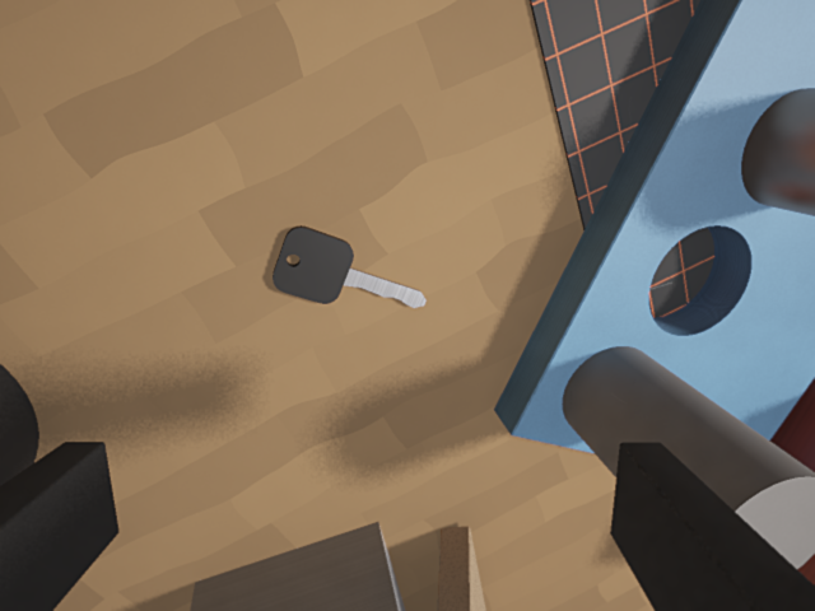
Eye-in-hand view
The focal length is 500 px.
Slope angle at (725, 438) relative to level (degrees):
90
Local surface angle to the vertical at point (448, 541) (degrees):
0
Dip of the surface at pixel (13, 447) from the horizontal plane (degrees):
86
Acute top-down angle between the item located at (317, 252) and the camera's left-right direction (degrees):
23
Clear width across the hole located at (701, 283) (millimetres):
40
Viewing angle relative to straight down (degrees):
26
